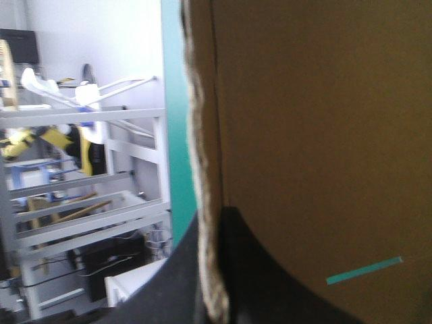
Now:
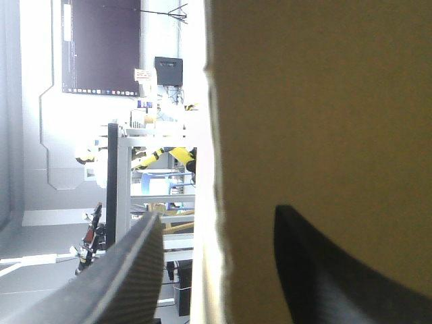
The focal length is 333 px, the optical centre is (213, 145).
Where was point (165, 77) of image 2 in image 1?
[17, 53]
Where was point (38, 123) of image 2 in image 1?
out of view
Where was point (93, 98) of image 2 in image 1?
out of view
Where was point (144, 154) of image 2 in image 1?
[9, 143]
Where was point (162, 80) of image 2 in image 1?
[13, 58]
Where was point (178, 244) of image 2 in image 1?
[76, 229]
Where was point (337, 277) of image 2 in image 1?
on the gripper
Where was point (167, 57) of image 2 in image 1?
[15, 29]
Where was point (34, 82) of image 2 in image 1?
out of view
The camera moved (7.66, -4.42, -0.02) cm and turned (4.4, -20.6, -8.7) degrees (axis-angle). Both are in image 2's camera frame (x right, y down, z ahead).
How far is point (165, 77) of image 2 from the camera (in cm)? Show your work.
Match in image 1: (17, 53)
Lens distortion: small
With the camera's turn undone = (17, 53) rotated by (-4.4, 20.6, 8.7) degrees = (168, 73)
Parallax in y = 73 - 77 = -4 px, too small to triangulate
Estimated depth ≈ 590.6 cm
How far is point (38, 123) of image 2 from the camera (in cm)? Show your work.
Match in image 1: out of view, so can't triangulate
Estimated depth ≈ 575.9 cm
